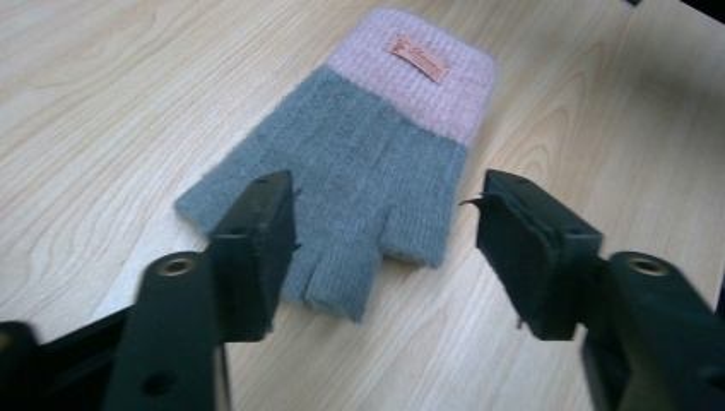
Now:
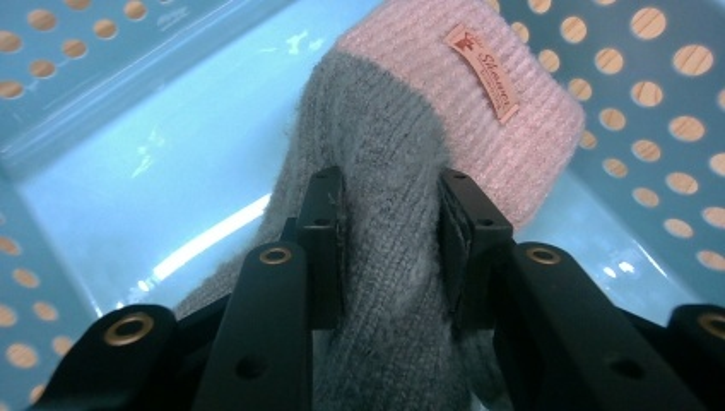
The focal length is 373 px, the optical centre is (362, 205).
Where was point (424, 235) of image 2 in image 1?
moved
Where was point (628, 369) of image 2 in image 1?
on the gripper
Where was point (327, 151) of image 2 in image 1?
moved
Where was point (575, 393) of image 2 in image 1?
on the gripper
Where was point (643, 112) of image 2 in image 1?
out of view
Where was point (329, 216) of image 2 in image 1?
on the gripper
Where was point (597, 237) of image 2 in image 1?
out of view
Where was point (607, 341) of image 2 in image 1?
on the gripper
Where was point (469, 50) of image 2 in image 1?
moved
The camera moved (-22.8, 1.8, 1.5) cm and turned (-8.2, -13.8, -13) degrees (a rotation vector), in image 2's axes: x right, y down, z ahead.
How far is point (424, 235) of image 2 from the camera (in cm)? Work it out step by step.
Match in image 1: it moved, so can't triangulate
Depth ≈ 9.3 cm
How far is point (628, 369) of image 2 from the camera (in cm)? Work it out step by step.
Match in image 1: it moves with the camera, so can't triangulate
Depth ≈ 5.0 cm
